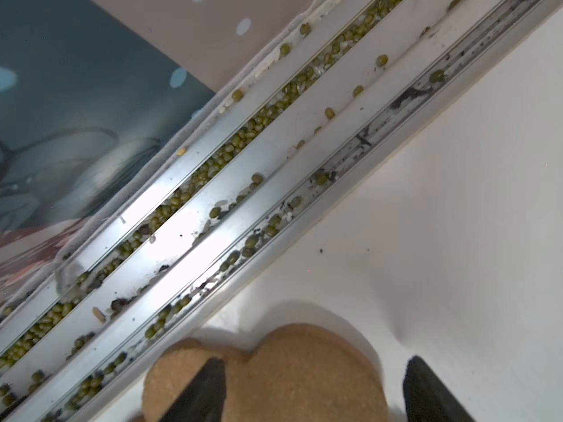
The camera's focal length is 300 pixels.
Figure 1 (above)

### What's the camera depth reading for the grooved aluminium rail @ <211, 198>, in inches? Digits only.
6.1

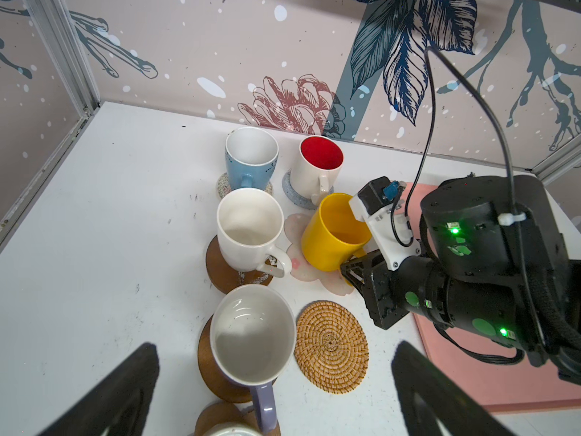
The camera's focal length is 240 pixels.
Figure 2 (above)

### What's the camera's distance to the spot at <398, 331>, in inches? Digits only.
15.1

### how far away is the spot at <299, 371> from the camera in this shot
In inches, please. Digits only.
12.7

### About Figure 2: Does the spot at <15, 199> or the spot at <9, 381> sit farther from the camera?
spot at <15, 199>

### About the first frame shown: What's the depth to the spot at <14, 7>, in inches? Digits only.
2.4

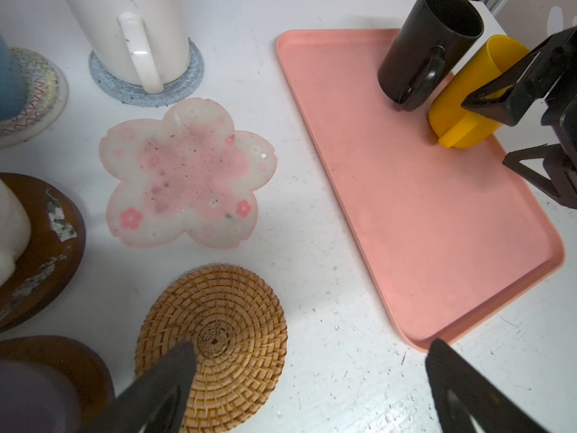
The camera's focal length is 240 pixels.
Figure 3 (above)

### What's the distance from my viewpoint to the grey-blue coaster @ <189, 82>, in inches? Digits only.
10.6

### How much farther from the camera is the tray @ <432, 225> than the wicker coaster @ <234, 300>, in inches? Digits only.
2.4

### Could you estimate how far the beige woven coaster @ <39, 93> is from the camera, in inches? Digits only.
9.3

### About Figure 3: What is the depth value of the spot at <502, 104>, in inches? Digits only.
7.1

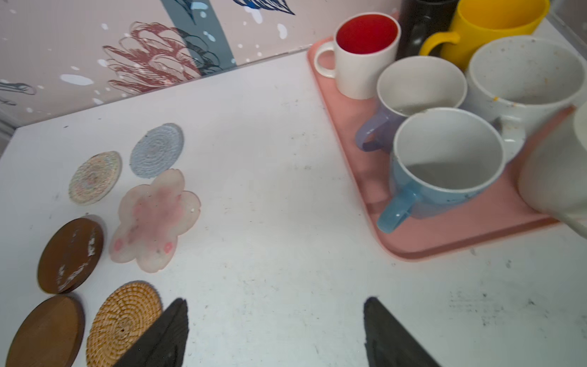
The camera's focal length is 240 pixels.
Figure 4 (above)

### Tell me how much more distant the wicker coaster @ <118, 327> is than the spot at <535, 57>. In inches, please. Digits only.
1.6

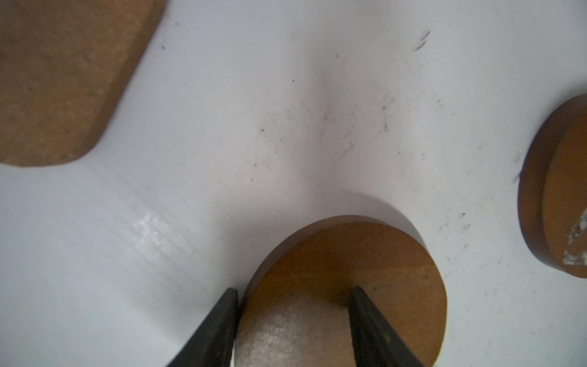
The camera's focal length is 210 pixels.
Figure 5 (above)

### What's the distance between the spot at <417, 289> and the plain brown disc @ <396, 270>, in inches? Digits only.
0.6

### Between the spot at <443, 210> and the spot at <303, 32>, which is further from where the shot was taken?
spot at <443, 210>

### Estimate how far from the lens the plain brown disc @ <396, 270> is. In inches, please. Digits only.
3.9

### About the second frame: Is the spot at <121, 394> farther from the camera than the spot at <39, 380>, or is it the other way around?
spot at <39, 380>

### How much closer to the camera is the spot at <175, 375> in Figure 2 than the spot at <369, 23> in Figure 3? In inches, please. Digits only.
3.6

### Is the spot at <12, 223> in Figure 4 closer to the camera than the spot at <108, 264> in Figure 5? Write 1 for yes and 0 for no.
0

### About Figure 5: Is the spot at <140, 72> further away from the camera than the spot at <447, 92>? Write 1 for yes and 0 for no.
0

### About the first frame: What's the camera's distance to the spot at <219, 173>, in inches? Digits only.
6.0

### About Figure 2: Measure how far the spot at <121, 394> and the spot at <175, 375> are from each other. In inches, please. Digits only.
10.4

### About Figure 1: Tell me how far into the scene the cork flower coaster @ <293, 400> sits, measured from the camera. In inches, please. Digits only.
4.1

